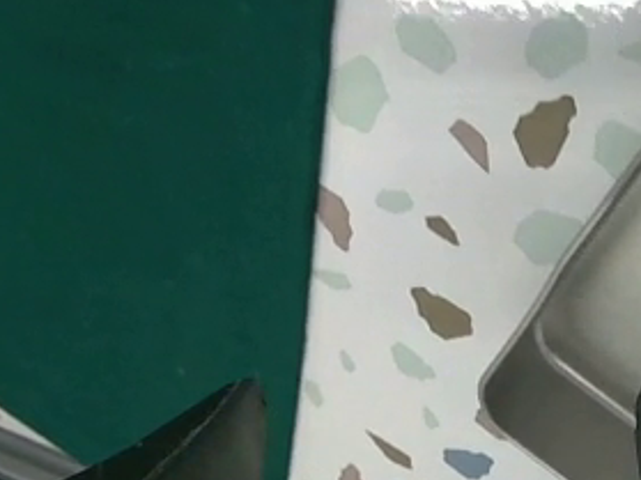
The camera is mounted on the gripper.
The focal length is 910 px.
deeper of pixel <3, 444> and pixel <267, 111>	pixel <3, 444>
pixel <398, 102> distance from viewpoint (cm)	21.8
pixel <14, 113> behind pixel <623, 141> (depth) (cm)	13.4
camera range to pixel <228, 17> (cm)	23.5
